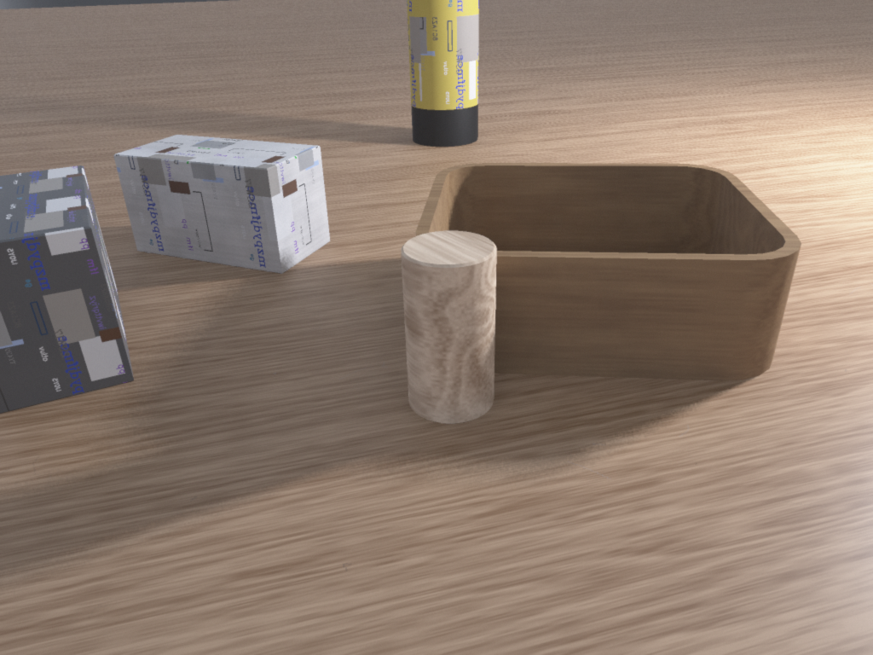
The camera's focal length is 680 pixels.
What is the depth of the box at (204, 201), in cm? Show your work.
Physical size ≈ 14.0 cm
Endpoints: (124, 195), (326, 211)
Size in pixels = sqrt((326 - 124)^2 + (211 - 195)^2) = 203 px
Distance from the camera = focal length * physical size / size in pixels = 680 * 14.0 / 203 = 46.9 cm
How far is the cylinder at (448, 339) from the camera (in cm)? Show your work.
Physical size ≈ 8.4 cm
Endpoints: (448, 231), (448, 423)
Size in pixels = 423 - 231 = 192 px
Distance from the camera = focal length * physical size / size in pixels = 680 * 8.4 / 192 = 29.8 cm
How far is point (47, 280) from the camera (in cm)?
30.2
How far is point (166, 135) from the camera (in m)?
0.84
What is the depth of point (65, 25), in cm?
263.3
